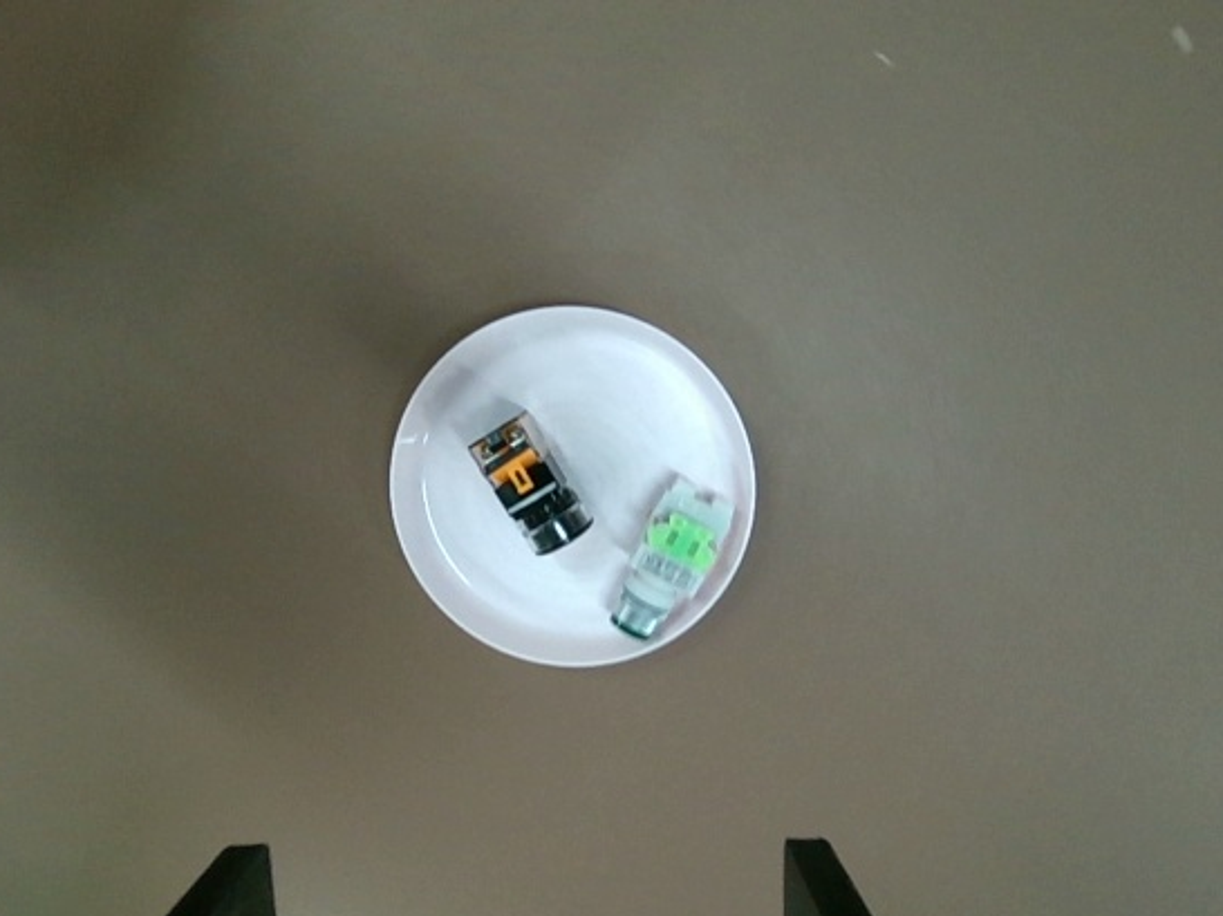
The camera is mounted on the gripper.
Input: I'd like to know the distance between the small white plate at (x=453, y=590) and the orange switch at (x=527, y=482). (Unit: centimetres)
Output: 8 cm.
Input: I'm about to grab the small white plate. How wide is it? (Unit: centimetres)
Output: 19 cm.
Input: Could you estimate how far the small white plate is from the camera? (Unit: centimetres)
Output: 46 cm.
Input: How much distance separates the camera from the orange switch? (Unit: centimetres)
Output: 42 cm.
